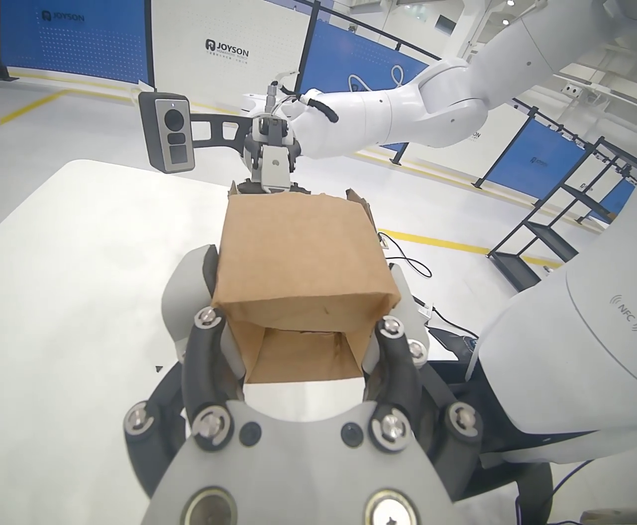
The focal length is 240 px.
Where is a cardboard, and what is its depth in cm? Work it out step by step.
Position in the image: (306, 285)
Edge pixels: (215, 289), (395, 283)
Apparent span = √((395 − 215)² + (289 − 283)²) = 180 px
Real span ≈ 7.2 cm
Distance from the camera = focal length × real span ÷ apparent span = 240 × 7.2 ÷ 180 = 9.6 cm
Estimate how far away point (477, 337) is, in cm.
130.2
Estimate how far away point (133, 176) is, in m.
0.485
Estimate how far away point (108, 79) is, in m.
2.168
